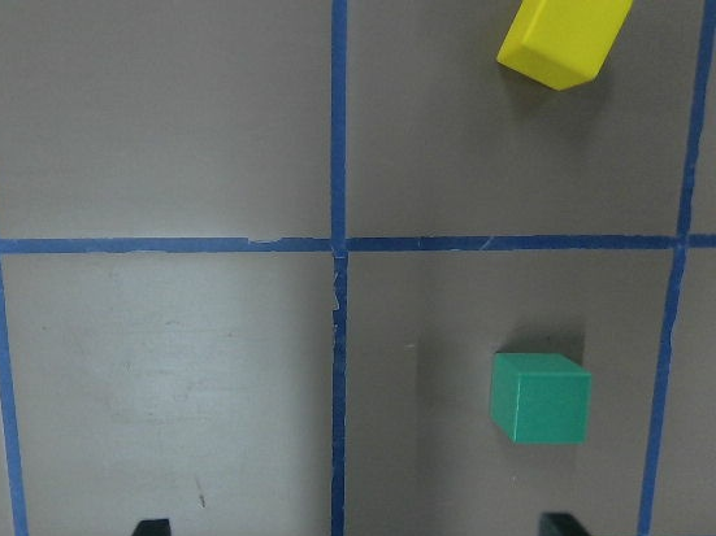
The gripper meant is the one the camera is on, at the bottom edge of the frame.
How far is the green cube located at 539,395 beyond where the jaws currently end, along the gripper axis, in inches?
9.2 in
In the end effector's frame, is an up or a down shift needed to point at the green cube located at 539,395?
down
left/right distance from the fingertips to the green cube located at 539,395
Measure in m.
right: 0.140 m
